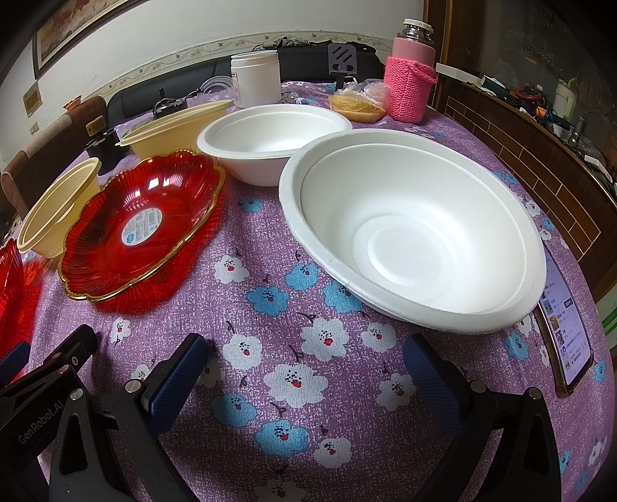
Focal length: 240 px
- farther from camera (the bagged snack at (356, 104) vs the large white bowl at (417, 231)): The bagged snack.
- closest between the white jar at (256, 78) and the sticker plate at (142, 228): The sticker plate.
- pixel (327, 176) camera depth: 13.5 cm.
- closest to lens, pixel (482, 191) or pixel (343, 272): Pixel (343, 272).
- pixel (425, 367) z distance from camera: 8.1 cm.
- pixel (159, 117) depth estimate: 24.9 cm.
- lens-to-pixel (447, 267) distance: 13.5 cm.
